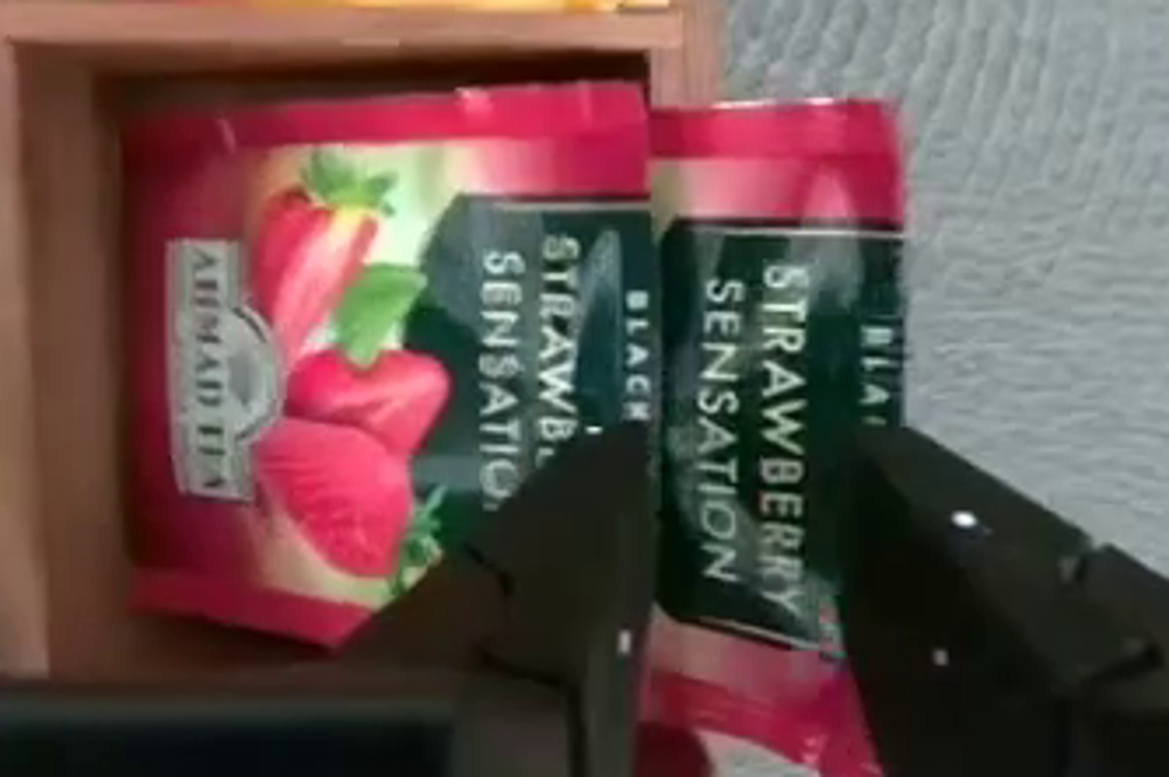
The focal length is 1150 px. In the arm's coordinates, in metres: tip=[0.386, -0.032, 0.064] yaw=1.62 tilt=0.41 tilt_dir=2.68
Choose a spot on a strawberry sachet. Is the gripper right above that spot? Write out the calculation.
Strawberry sachet: pixel (771, 439)
Going straight down, the gripper lands at: (740, 449)
Error right in the image: about 0.002 m
Error up in the image: about 0.001 m
Image right, in the arm's axes = (cos(yaw), sin(yaw)) = (cos(1.62), sin(1.62)) = (-0.049, 0.999)
Image up, in the arm's axes = (-sin(yaw), cos(yaw)) = (-0.999, -0.049)
Move = error right * image right + error up * image up = 0.002 * (-0.049, 0.999) + 0.001 * (-0.999, -0.049) = (-0.001, 0.002) m
Goal = tip + move = (0.386, -0.032) + (-0.001, 0.002) = (0.385, -0.030) m
Length of the move = sqrt((-0.001)^2 + 0.002^2) = 0.002 m
Lined up (within 0.02 m)? 0.002 < 0.02, so yes
